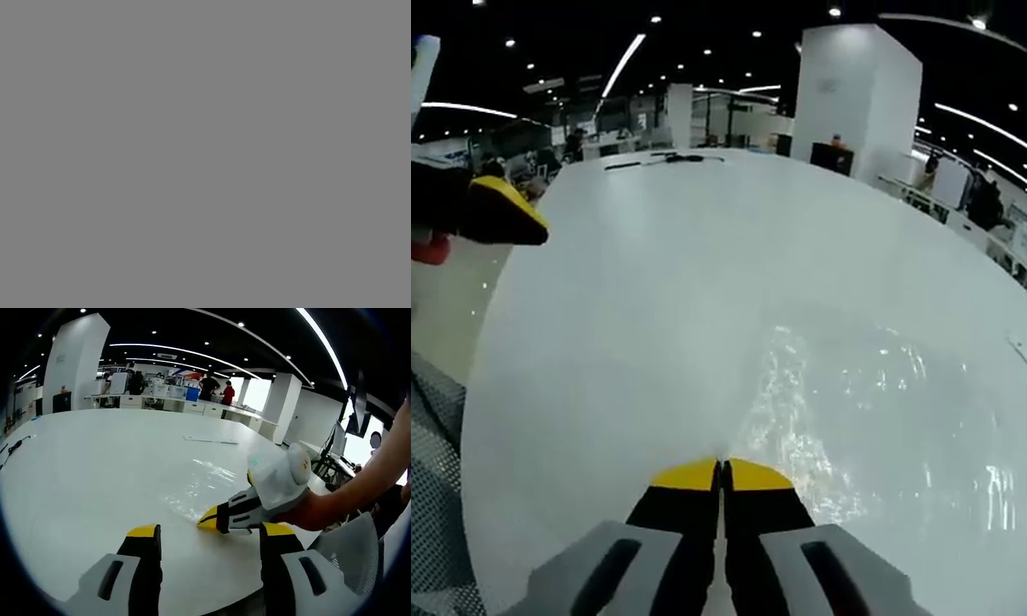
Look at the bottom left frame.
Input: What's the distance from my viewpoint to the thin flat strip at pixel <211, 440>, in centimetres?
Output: 66.7 cm
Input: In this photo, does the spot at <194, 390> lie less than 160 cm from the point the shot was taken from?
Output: No
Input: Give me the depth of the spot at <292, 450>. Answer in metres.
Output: 0.127 m
